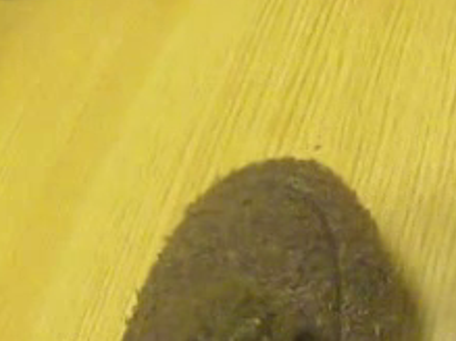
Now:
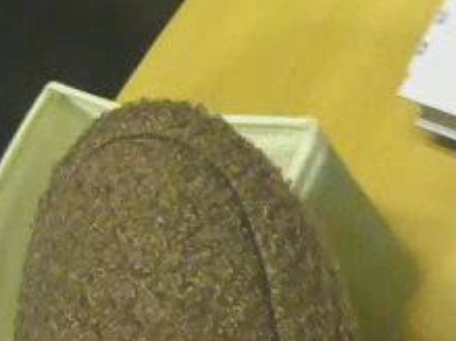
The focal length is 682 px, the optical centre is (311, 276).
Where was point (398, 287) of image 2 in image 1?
out of view
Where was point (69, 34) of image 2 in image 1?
out of view
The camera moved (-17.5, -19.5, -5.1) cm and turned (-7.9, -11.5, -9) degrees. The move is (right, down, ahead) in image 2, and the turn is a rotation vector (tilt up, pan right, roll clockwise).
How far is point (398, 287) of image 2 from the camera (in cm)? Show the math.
Same point in image 1: out of view, so can't triangulate
Depth ≈ 37.8 cm
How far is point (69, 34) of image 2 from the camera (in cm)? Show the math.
Same point in image 1: out of view, so can't triangulate
Depth ≈ 87.6 cm
